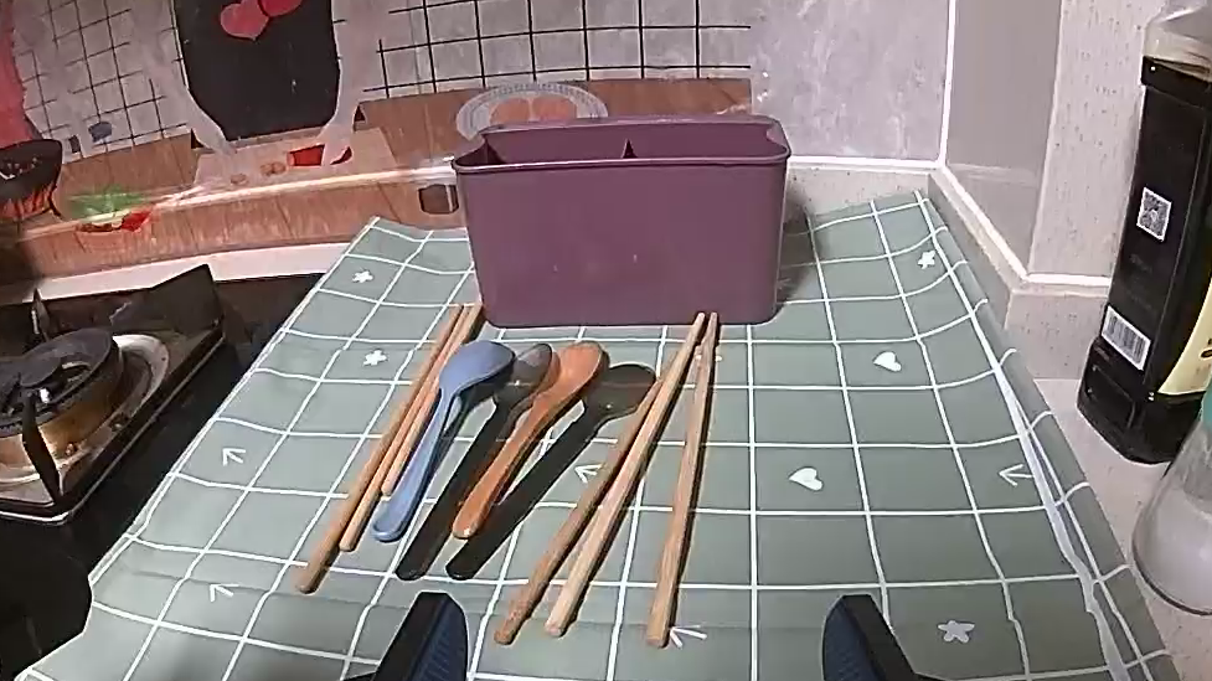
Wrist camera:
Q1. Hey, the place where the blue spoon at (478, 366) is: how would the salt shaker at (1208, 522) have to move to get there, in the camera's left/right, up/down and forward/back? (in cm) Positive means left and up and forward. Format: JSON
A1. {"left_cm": 30.9, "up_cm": 6.7, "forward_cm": 16.8}

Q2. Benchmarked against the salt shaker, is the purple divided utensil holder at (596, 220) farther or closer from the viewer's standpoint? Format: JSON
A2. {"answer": "farther"}

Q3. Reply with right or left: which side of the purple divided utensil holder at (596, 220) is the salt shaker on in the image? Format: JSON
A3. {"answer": "right"}

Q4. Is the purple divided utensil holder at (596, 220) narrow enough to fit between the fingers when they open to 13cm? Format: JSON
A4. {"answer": false}

